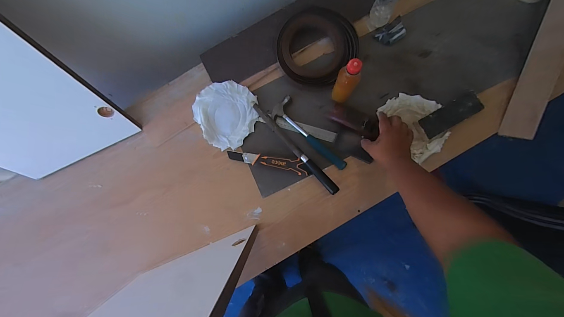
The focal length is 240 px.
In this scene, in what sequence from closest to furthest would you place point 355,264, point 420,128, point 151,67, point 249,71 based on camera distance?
1. point 420,128
2. point 249,71
3. point 151,67
4. point 355,264

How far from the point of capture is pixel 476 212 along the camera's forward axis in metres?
0.342

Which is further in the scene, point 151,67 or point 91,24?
point 151,67

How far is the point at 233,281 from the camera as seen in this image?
14.18 inches

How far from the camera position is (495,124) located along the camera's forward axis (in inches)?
24.09

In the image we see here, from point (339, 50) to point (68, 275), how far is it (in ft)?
3.113

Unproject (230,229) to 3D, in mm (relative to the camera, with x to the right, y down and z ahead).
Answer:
(-138, 192, 641)

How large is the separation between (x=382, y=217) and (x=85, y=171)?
1.211 meters

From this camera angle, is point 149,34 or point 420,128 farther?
point 149,34

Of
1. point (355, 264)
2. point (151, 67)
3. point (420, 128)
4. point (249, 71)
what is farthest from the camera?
point (355, 264)

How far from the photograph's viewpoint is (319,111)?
655 mm

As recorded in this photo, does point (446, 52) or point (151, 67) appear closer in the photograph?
point (446, 52)

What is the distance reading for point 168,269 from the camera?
604 millimetres

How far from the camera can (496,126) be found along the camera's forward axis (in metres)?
0.612

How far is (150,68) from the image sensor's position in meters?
0.758

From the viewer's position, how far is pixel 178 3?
71.9 centimetres

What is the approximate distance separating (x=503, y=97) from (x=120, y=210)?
1.074 m

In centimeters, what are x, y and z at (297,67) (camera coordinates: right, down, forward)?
(4.4, -25.6, 66.7)

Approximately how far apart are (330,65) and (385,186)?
1.186 feet

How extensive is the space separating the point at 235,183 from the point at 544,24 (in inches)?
35.36

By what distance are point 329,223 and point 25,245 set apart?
870mm

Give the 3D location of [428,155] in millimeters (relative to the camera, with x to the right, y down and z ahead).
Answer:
(379, -8, 616)

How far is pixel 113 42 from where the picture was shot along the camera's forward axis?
668 mm
